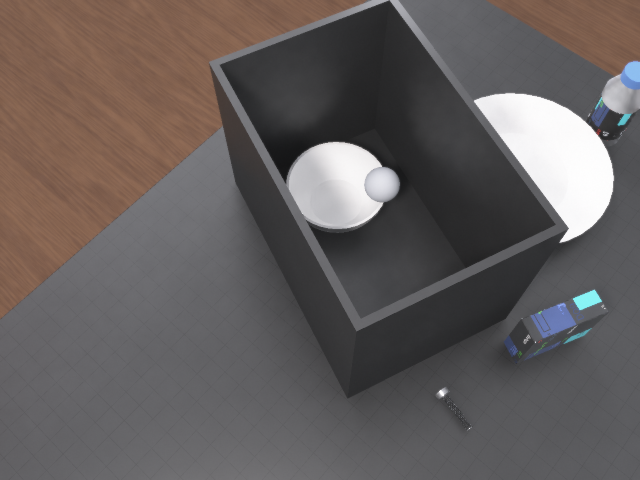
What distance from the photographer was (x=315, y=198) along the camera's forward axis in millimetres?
823

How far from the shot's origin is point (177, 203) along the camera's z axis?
82.9 cm

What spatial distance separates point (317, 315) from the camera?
2.211 feet

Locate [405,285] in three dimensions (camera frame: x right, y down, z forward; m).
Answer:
(0.098, 0.052, 0.777)

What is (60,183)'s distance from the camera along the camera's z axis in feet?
5.903

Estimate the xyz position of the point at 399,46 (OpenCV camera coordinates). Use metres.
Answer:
(0.082, -0.200, 0.703)

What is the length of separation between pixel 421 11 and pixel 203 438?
65.0 cm

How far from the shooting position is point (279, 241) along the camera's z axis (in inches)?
27.71

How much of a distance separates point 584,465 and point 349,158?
42.4 cm

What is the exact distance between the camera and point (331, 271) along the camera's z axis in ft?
1.797

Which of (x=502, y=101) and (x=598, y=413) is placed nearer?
(x=598, y=413)

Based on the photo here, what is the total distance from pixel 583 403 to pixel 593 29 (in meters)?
1.631

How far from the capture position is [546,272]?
2.580 feet

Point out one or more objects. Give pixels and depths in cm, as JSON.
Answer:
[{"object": "box", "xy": [555, 326], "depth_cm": 67.8}, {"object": "ball", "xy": [382, 184], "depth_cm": 74.2}]

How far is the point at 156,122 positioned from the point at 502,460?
146.2cm

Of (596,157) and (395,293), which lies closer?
(395,293)

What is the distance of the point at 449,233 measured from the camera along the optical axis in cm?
78.8
